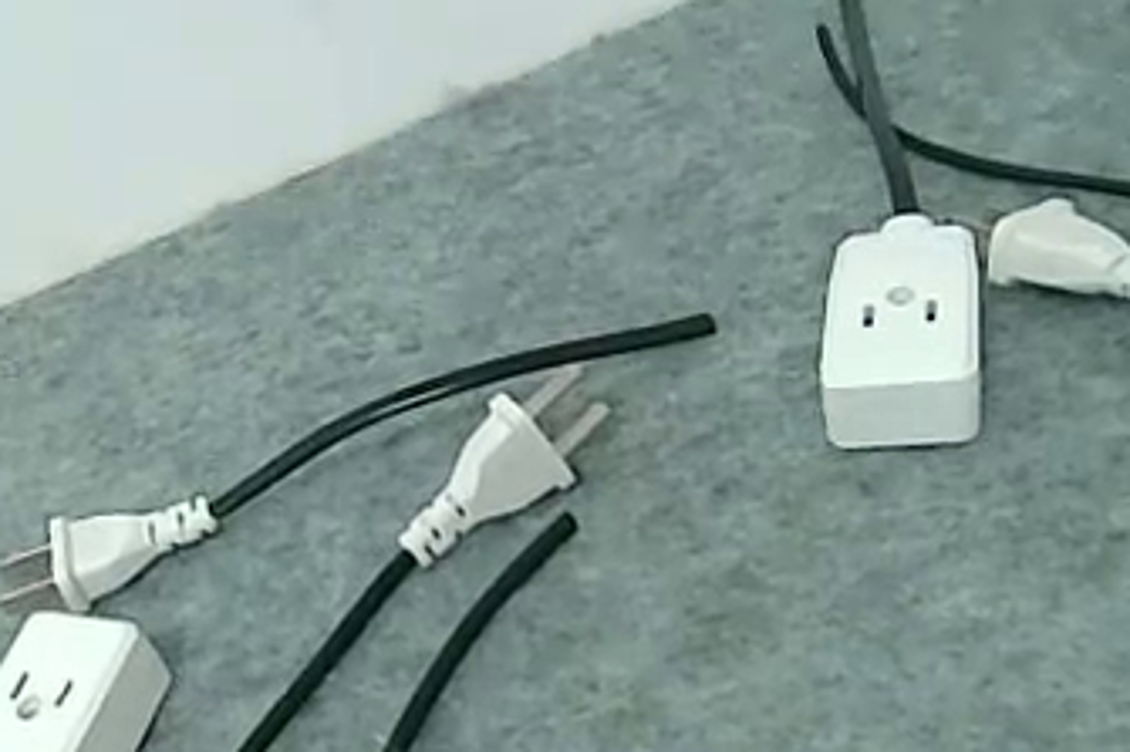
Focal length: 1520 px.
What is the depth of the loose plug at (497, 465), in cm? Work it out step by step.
True size ≈ 2.0 cm
Edge pixels: (478, 429), (522, 509)
Size in pixels = √((522 − 478)² + (509 − 429)²) = 91 px
Depth = focal length × true size ÷ size in pixels = 1520 × 2.0 ÷ 91 = 33.4 cm
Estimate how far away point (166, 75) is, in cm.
43.7
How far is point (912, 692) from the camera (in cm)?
27.1
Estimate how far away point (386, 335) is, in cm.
39.5
